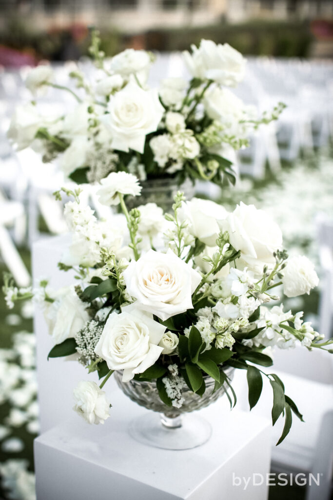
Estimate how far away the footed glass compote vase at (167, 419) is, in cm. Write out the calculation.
Edges: (118, 386), (223, 386)
Actual size ≈ 18.9 cm
Size in the image = 223 - 118 = 105 px
Focal length ≈ 570 px
Depth = focal length * actual size / size in the image = 570 * 18.9 / 105 = 102.6 cm
